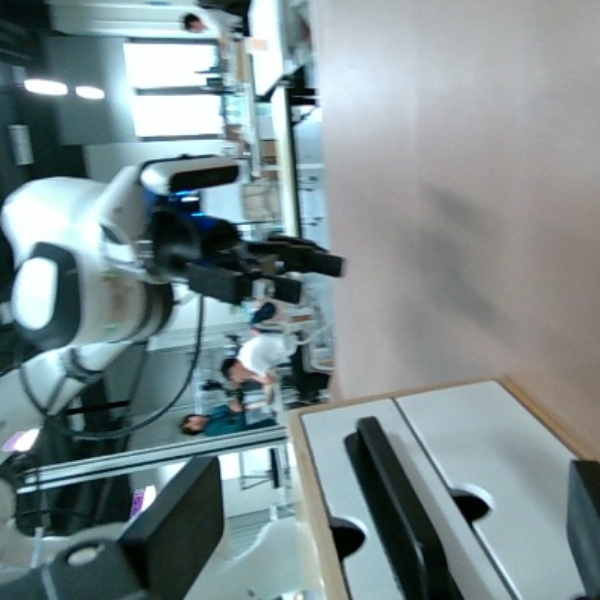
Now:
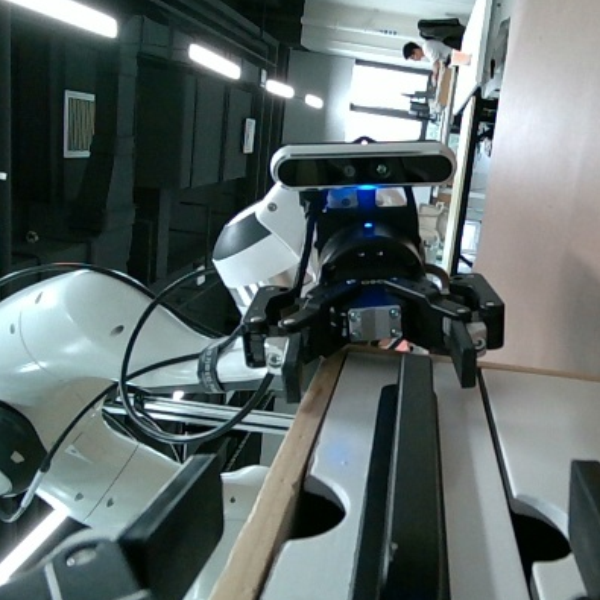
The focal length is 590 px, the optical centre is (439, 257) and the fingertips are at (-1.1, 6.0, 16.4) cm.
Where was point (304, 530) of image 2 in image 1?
[345, 551]
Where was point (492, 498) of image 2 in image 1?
[439, 492]
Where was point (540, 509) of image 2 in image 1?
[467, 490]
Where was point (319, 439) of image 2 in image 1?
[323, 491]
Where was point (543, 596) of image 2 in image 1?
[488, 543]
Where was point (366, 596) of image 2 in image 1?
[411, 579]
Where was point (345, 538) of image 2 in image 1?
[375, 548]
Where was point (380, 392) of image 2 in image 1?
[344, 443]
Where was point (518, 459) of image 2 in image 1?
[445, 460]
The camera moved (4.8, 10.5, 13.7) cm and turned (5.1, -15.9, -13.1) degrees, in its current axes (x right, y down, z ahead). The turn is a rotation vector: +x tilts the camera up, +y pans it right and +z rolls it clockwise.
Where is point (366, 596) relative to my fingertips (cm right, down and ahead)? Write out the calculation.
In image 1: (411, 579)
Lens distortion: small
With the camera's turn undone = (411, 579) rotated by (-5.1, 15.9, 13.1) degrees = (494, 657)
Parallax in x = 494 − 366 = 128 px
Pixels from centre = 494 − 439 = 55 px
Depth = (focal length × move right − pixels from centre × move ahead) / parallax = (590 × 4.8 − 55 × 13.7) / 128 = (2832 − 753.5) / 128 = 2078.5 / 128 = 16.2 cm
Right of the camera = (x − centre x) × depth / focal length = (366 − 439) × 16.2 / 590 = -2.0 cm
Down from the camera = (y − centre y) × depth / focal length = (596 − 257) × 16.2 / 590 = 9.3 cm
Offset = (right, down, depth) − fingertips = (-2.0, 9.3, 16.2) − (-1.1, 6.0, 16.4) = (-0.9, 3.3, -0.2) cm
Between the fingers? no
